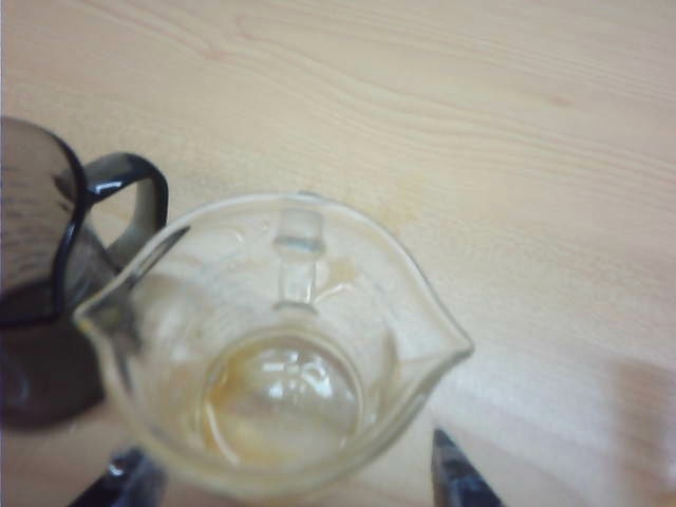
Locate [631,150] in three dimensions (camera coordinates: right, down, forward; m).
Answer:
(0.131, -0.046, 0.220)

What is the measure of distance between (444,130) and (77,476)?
18.4 cm

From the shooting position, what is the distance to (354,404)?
14.2cm

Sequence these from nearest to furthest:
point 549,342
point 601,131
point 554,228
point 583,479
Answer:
1. point 583,479
2. point 549,342
3. point 554,228
4. point 601,131

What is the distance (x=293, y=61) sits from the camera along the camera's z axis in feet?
0.760

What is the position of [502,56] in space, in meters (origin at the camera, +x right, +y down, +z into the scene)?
(0.083, -0.102, 0.252)

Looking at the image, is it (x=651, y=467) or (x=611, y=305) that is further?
(x=611, y=305)

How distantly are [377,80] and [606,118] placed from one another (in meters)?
0.111

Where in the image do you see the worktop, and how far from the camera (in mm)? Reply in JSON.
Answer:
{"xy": [506, 137], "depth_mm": 216}

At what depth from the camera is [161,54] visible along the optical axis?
22.4 centimetres

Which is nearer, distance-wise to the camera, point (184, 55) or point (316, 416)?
point (316, 416)

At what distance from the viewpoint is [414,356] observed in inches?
6.00

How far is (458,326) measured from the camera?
16.0 cm

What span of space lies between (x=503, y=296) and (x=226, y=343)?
9.5 cm

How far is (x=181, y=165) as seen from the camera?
187mm

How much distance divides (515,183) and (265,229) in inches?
4.16

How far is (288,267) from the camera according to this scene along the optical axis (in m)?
0.166

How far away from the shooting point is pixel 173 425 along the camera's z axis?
13.3 centimetres
